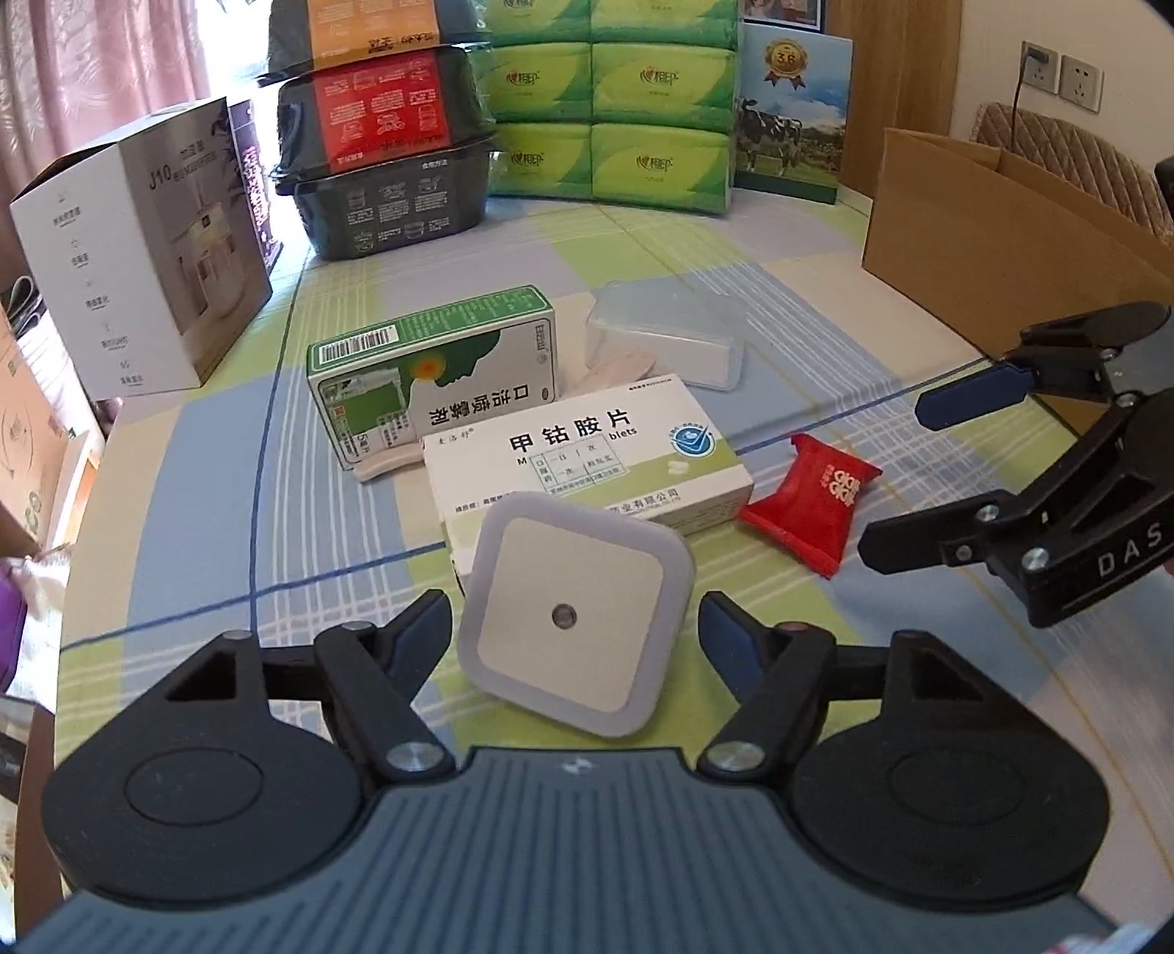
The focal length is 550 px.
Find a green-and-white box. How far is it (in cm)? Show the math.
Location: (393, 382)
Edge pixels: (319, 410), (554, 333)
Apparent size = sqrt((554 - 319)^2 + (410 - 333)^2) = 247 px
Real size: about 11.3 cm
Distance = focal length * real size / apparent size = 550 * 11.3 / 247 = 25.2 cm
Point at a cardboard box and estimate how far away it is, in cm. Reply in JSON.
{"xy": [136, 230], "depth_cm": 22.1}
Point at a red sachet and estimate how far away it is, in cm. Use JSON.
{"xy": [805, 514], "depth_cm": 20.9}
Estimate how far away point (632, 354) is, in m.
0.27
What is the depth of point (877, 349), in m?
0.32
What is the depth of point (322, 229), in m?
0.41
